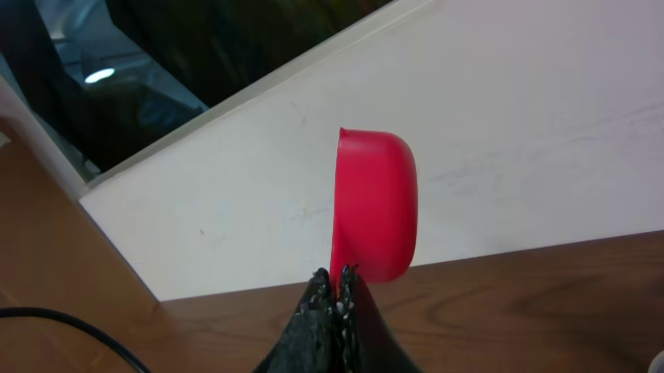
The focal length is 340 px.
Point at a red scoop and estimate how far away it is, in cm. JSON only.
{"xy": [375, 234], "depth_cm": 10.5}
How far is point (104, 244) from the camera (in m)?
0.897
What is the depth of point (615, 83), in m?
0.354
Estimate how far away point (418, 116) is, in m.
0.448
